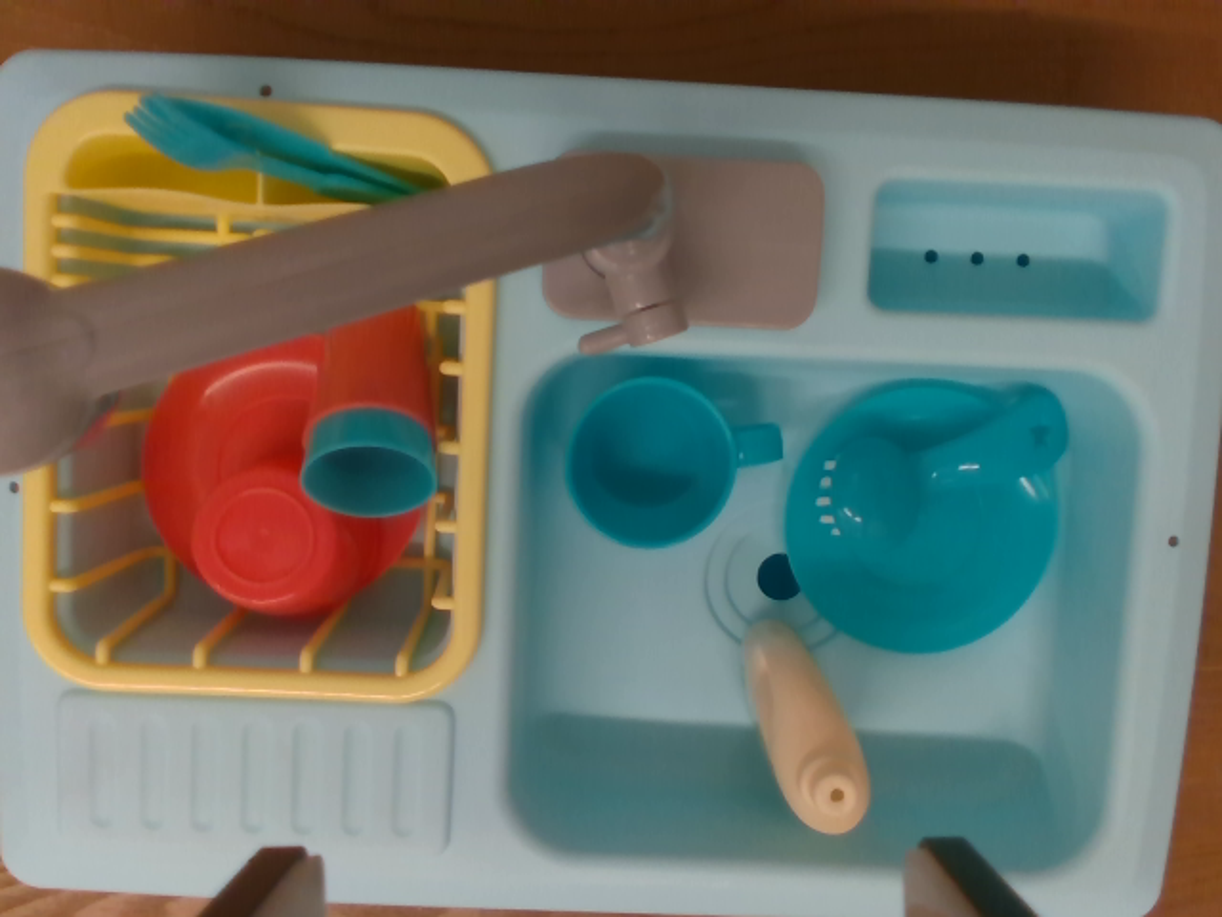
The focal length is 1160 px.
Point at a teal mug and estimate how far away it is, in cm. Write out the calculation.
Pixel: (655, 453)
Edge pixels: (588, 520), (713, 405)
Apparent span = √((713 − 588)² + (520 − 405)²) = 170 px
Physical span ≈ 5.9 cm
Distance from the camera = focal length × physical span / apparent span = 1160 × 5.9 / 170 = 40.3 cm
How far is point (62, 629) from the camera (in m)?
0.37
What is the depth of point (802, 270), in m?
0.35
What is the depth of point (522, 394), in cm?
37.1
